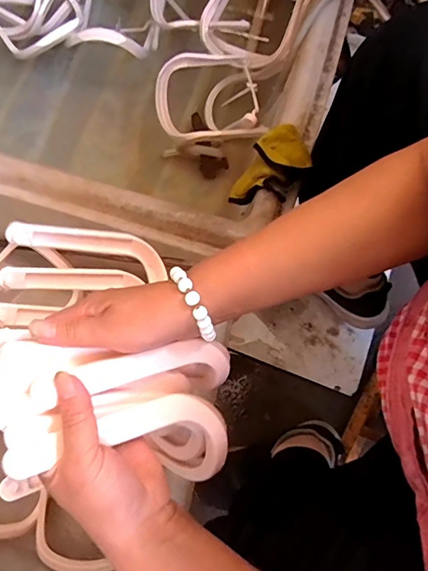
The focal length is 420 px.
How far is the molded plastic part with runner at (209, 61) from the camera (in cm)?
80.1
